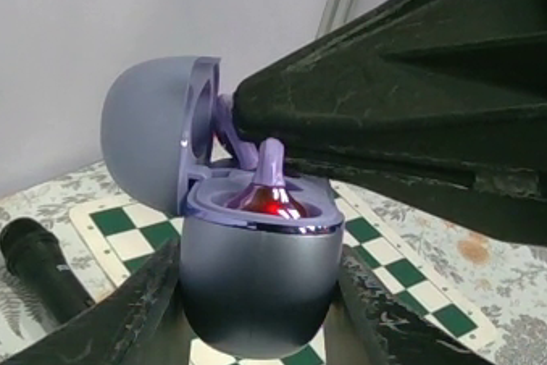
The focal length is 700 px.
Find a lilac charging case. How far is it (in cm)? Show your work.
Location: (260, 259)
Endpoints: (155, 60), (307, 343)
Span in the image = √((307 − 155)² + (343 − 60)²) = 321 px
Actual span ≈ 5.2 cm
Distance = focal length × actual span / span in the image = 700 × 5.2 / 321 = 11.3 cm
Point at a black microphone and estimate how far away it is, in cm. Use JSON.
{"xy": [33, 252], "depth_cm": 60.3}
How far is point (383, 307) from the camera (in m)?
0.103
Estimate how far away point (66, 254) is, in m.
0.666
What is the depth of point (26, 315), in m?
0.598
